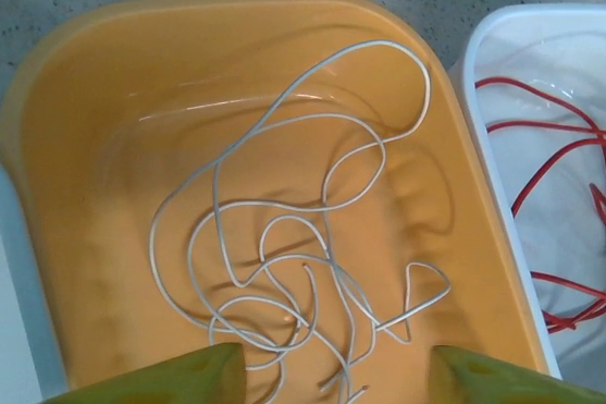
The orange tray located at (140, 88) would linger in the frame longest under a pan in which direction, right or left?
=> left
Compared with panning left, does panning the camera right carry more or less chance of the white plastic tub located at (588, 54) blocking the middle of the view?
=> more
